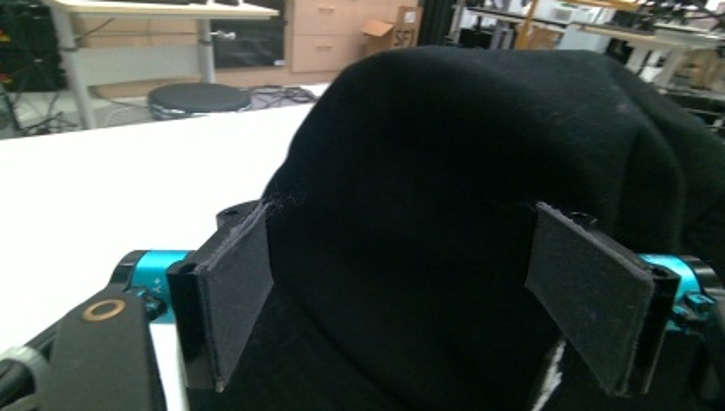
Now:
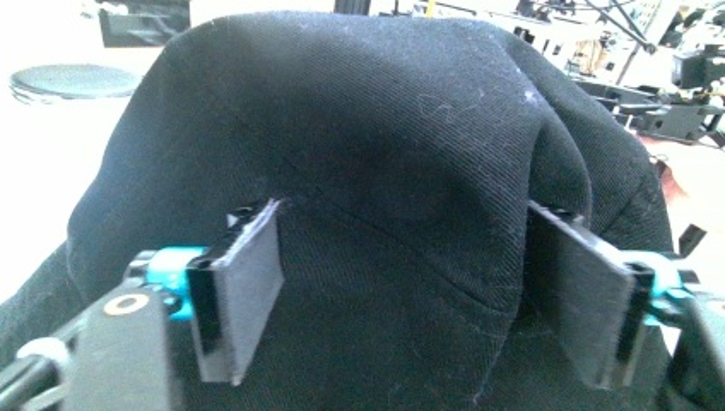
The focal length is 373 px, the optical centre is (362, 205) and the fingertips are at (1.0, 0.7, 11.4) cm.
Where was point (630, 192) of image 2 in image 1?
[720, 192]
